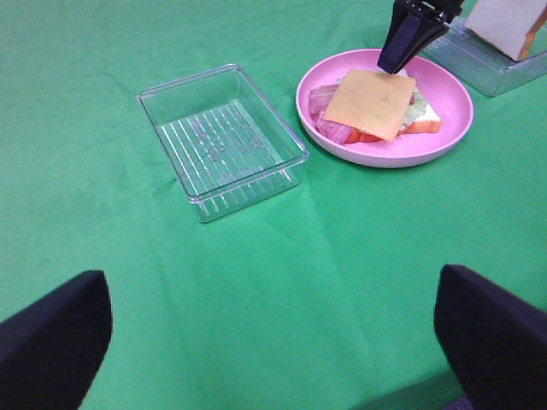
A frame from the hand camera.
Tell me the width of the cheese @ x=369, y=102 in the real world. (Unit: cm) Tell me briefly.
About 8.5 cm.
